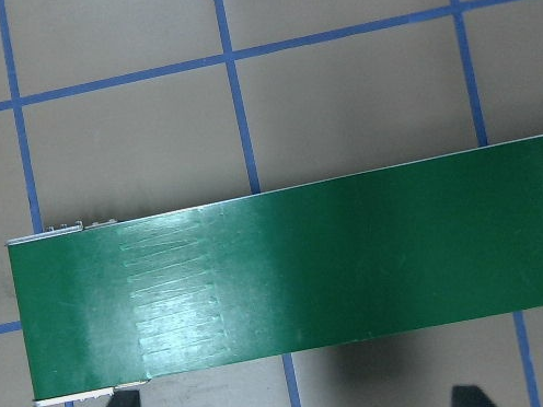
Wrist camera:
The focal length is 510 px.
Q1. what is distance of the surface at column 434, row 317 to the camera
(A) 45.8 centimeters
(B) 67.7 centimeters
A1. (A)

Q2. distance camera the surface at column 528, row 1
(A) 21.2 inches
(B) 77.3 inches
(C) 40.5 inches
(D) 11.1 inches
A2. (A)

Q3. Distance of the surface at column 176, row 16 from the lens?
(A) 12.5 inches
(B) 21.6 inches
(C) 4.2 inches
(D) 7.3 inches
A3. (B)

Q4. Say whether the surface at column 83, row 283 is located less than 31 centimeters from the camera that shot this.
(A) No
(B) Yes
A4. (A)

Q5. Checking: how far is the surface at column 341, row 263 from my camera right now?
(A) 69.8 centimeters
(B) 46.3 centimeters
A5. (B)

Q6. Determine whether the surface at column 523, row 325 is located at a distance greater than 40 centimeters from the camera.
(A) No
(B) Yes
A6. (B)

